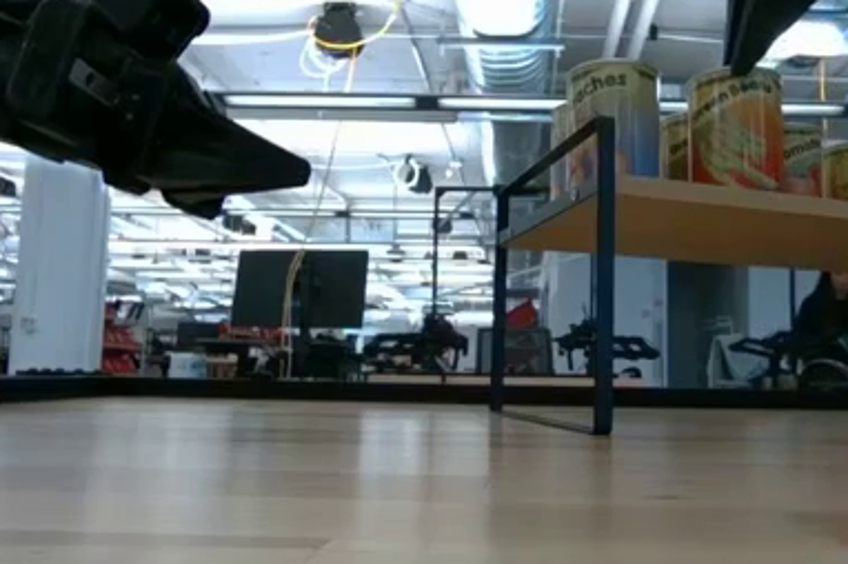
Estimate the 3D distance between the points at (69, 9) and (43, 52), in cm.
2.0
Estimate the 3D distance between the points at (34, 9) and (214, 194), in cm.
12.3
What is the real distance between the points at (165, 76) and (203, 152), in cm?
3.9
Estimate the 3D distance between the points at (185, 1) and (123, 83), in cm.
6.8
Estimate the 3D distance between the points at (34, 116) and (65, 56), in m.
0.026
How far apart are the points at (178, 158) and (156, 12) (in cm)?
7.9
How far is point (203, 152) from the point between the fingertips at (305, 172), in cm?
5.0
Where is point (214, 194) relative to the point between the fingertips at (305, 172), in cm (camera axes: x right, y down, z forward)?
-5.2, 1.0, 1.1
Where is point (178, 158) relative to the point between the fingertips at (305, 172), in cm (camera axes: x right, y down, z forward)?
-5.5, -0.3, -2.3
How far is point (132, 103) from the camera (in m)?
0.339
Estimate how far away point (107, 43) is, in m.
0.349
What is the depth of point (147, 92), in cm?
34.3
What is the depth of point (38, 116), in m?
0.282
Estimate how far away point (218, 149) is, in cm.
36.3
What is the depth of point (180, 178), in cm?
35.5
